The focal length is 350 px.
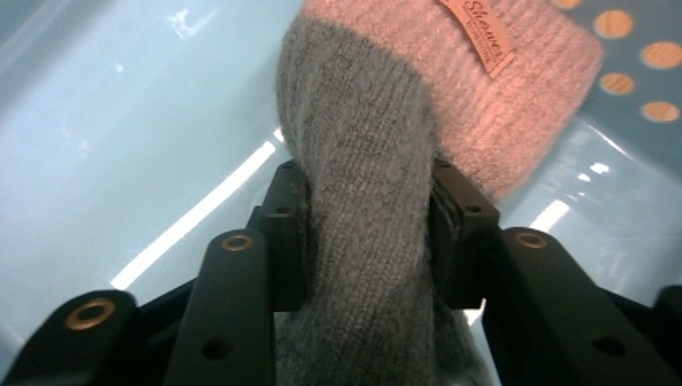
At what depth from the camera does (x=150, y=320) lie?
6.4 cm

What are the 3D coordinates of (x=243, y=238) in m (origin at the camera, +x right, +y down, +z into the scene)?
(-0.021, 0.010, 0.076)

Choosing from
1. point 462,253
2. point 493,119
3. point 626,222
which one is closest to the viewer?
point 462,253

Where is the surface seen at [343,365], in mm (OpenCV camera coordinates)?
(1, 39, 78)

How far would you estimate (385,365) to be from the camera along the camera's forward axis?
0.254 ft

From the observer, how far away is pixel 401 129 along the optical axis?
0.283ft

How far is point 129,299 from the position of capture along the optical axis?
61 millimetres

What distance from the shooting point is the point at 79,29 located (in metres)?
0.147

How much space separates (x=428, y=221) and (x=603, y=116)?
3.76 inches

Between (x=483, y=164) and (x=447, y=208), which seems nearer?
(x=447, y=208)

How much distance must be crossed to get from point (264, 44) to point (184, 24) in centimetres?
3.6

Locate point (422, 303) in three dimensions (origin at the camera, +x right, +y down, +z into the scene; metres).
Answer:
(0.019, 0.026, 0.081)

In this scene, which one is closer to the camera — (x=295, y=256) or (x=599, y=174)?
(x=295, y=256)

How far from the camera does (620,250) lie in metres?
0.123

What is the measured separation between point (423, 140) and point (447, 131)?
0.059 ft

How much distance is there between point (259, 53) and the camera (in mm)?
143

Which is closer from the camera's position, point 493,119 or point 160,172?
point 493,119

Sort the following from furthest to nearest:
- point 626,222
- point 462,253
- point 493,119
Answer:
1. point 626,222
2. point 493,119
3. point 462,253

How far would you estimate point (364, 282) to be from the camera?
7.9 cm

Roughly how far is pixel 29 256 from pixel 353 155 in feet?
0.436

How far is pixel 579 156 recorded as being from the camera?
0.430 feet

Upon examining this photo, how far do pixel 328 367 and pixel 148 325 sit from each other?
0.039 meters
